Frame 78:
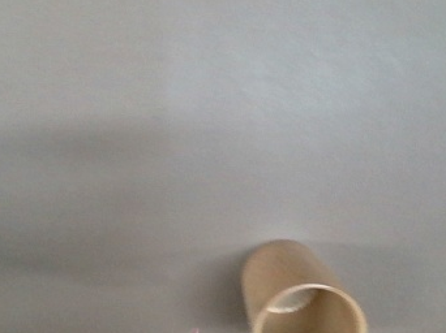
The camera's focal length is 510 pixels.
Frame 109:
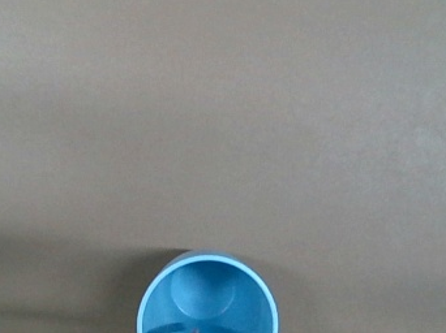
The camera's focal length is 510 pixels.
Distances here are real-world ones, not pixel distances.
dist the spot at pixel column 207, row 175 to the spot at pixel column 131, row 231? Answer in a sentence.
As the crow flies, the spot at pixel column 207, row 175 to the spot at pixel column 131, row 231 is 0.071 metres.
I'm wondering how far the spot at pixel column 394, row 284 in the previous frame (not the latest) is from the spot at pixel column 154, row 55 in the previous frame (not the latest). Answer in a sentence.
The straight-line distance between the spot at pixel column 154, row 55 in the previous frame (not the latest) and the spot at pixel column 394, row 284 in the previous frame (not the latest) is 0.317 metres.
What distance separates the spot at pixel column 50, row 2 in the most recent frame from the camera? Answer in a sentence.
The camera is separated from the spot at pixel column 50, row 2 in the most recent frame by 0.371 metres.
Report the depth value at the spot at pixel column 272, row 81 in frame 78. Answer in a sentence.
Seen from the camera, the spot at pixel column 272, row 81 in frame 78 lies at a depth of 0.463 metres.
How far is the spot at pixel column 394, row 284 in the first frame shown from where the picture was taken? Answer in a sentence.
The range from the camera to the spot at pixel column 394, row 284 in the first frame shown is 0.493 metres.
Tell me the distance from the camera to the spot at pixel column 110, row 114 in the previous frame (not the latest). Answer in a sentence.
The distance from the camera to the spot at pixel column 110, row 114 in the previous frame (not the latest) comes out to 0.460 metres.
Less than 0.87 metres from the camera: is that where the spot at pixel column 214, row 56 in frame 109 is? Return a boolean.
true
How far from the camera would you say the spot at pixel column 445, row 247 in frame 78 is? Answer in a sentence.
Along the camera's viewing axis, the spot at pixel column 445, row 247 in frame 78 is 0.491 metres out.
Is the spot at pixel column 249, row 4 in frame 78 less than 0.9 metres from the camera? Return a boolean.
true
